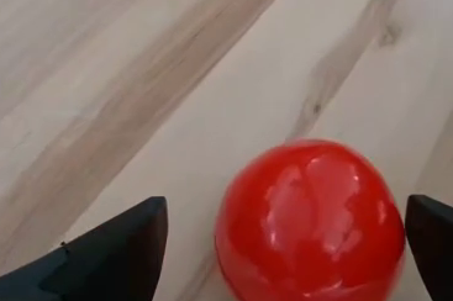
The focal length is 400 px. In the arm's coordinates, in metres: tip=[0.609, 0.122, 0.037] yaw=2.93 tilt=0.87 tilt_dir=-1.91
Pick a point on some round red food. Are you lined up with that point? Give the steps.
Round red food: pixel (310, 236)
Where the gripper would land if lowered vertically: (286, 210)
Offset right in the image ≈ 0.002 m
Offset up in the image ≈ -0.011 m
Image right, in the arm's axes = (cos(yaw), sin(yaw)) = (cos(2.93), sin(2.93)) = (-0.978, 0.210)
Image up, in the arm's axes = (-sin(yaw), cos(yaw)) = (-0.210, -0.978)
Move = offset right × image right + offset up × image up = 0.002 × (-0.978, 0.210) + (-0.011) × (-0.210, -0.978) = (0.000, 0.011) m
Target = tip + move = (0.609, 0.122) + (0.000, 0.011) = (0.609, 0.133) m
Distance to move = √(0.000² + 0.011²) = 0.011 m
Lined up (within 0.02 m)? 0.011 < 0.02, so yes
